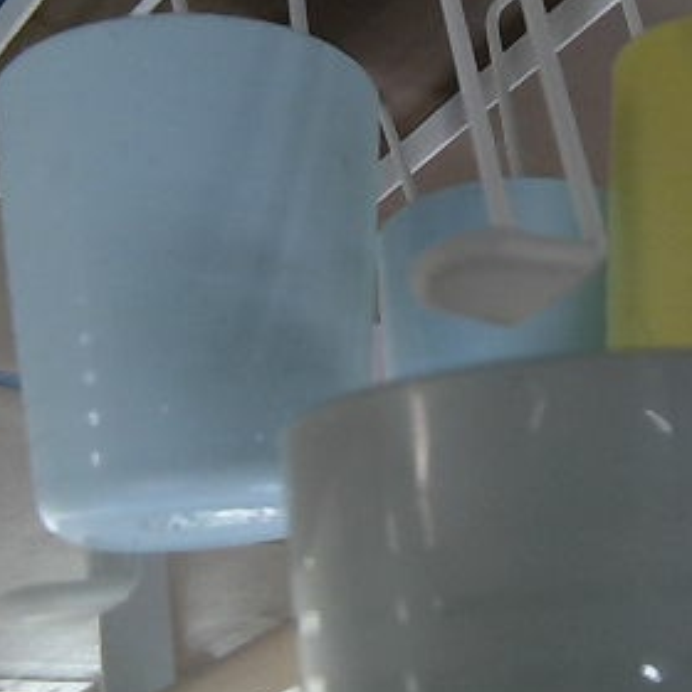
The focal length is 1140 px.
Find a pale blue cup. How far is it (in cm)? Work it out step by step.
Position in the image: (189, 156)
Endpoints: (185, 16), (185, 547)
Size in the image = 547 − 16 = 531 px
Physical size ≈ 9.6 cm
Depth = focal length × physical size ÷ size in the image = 1140 × 9.6 ÷ 531 = 20.6 cm
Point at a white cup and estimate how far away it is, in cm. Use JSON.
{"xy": [589, 579], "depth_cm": 10.7}
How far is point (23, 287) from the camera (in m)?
0.200
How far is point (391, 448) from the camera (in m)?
0.114
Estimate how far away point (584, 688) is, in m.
0.106
